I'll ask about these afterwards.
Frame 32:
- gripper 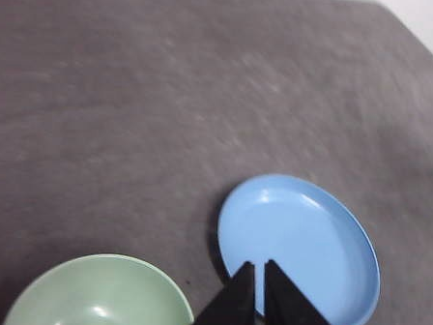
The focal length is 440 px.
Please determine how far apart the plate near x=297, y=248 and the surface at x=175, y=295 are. approximately 0.184 m
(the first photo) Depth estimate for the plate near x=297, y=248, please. approximately 0.505 m
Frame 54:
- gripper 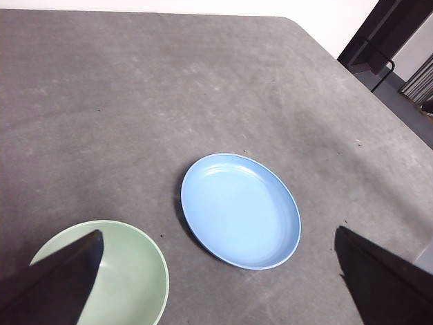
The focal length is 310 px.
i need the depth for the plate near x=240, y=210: approximately 0.497 m
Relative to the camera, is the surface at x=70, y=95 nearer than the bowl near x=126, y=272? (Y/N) N
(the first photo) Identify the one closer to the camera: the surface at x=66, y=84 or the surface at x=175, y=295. the surface at x=175, y=295
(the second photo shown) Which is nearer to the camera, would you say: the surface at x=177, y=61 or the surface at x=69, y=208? the surface at x=69, y=208
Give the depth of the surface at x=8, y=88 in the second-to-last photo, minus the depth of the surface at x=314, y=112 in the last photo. -0.263 m
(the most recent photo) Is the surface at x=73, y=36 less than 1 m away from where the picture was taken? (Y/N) Y
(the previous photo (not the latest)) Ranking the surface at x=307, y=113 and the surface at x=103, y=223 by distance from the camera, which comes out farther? the surface at x=307, y=113
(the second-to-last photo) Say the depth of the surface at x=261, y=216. approximately 0.517 m
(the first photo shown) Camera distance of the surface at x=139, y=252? approximately 0.443 m
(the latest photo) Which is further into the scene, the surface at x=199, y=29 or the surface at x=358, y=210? the surface at x=199, y=29
